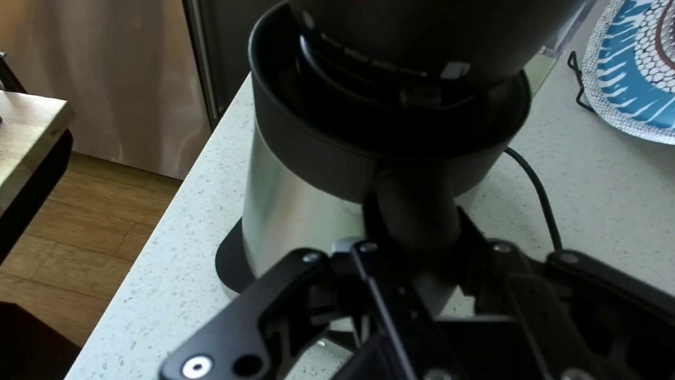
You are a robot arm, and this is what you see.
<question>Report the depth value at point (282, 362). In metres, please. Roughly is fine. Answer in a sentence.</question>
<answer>It's roughly 0.10 m from the lens.</answer>
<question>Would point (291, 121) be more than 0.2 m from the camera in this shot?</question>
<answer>no</answer>
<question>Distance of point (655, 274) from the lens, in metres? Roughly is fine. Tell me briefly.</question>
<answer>Depth: 0.38 m.</answer>
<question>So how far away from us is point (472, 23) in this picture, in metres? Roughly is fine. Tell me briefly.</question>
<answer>Maybe 0.11 m.</answer>
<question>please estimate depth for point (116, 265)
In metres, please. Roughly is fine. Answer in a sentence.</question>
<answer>That's 1.25 m.</answer>
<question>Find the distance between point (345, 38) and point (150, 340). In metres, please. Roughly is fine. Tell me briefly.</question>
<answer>Around 0.27 m.</answer>
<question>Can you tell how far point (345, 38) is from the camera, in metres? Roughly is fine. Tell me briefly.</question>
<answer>0.13 m.</answer>
